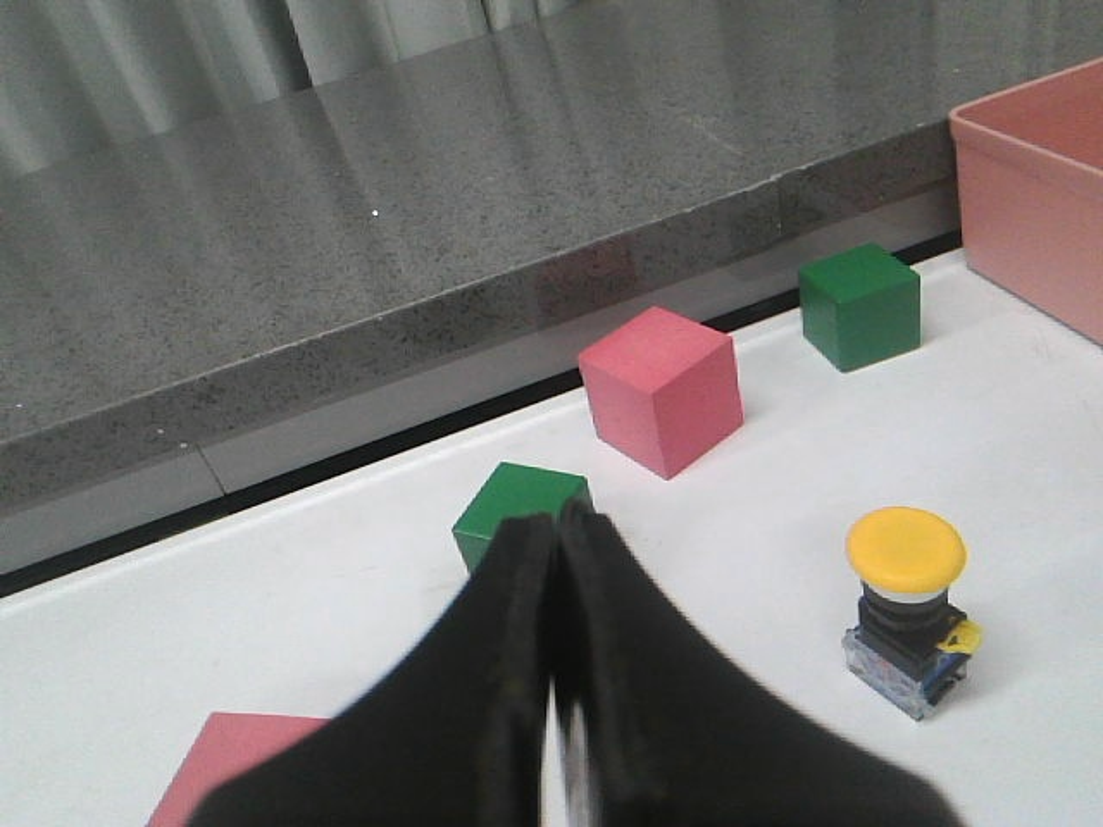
Question: Tell me if the pink bin near [1046, 164] is up or down from the pink cube near [660, 378] in this photo.
Answer: up

Question: Is the width of the pink cube near [660, 378] larger than 0.044 m?
Answer: yes

Question: Going by the image alone, is the pink cube near [660, 378] on the right or the left of the pink bin near [1046, 164]?
Answer: left

